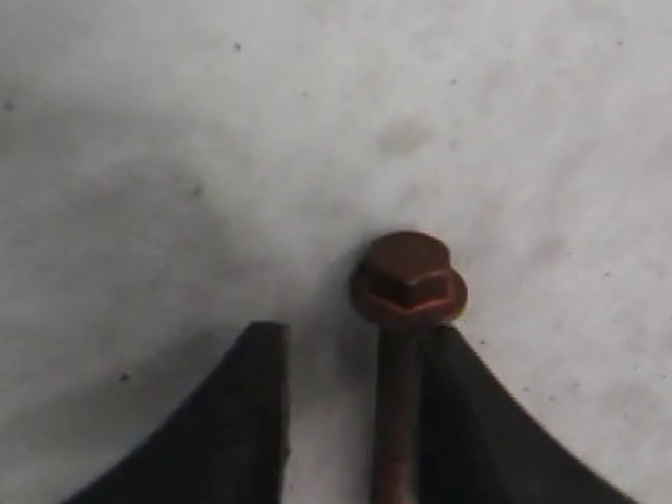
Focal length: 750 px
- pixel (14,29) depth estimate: 0.089 meters
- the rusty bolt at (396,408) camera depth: 0.144 meters
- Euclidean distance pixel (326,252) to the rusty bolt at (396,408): 0.035 meters
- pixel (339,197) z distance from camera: 0.126 meters
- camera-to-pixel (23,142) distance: 0.095 meters
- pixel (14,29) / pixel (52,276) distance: 0.033 meters
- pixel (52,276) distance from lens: 0.104 meters
